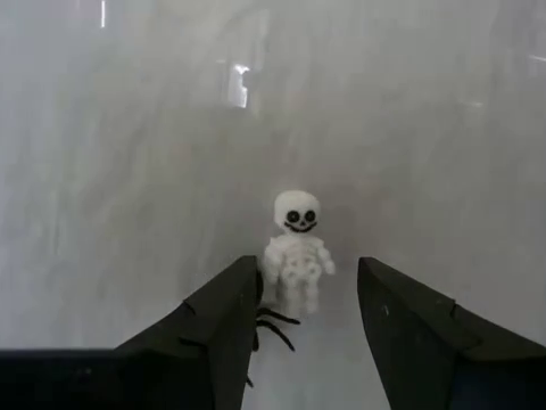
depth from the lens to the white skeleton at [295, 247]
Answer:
10.5 cm.
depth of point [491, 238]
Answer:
12.5 cm.
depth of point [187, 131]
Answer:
9.9 cm.
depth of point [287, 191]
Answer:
10.7 cm.
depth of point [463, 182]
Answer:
11.9 cm.
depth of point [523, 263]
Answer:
13.0 cm.
